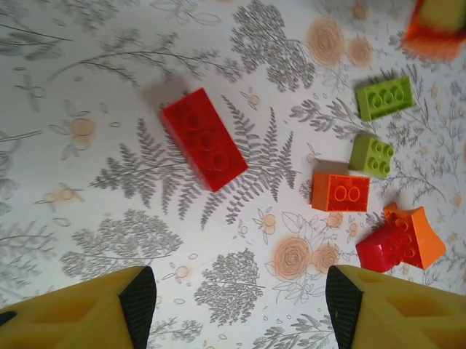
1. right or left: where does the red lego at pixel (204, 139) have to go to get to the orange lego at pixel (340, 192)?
Right
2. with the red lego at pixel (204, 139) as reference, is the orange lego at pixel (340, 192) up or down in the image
Down
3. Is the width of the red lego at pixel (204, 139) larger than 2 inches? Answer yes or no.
No
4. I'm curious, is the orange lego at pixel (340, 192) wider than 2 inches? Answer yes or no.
No
